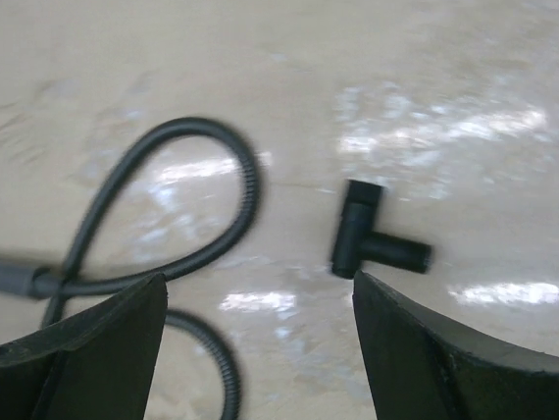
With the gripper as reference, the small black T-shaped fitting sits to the right.
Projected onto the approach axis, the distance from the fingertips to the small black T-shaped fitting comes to 0.073 m.
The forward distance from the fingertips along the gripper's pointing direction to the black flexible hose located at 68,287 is 0.091 m.
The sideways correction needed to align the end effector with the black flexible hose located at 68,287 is 0.162 m left.
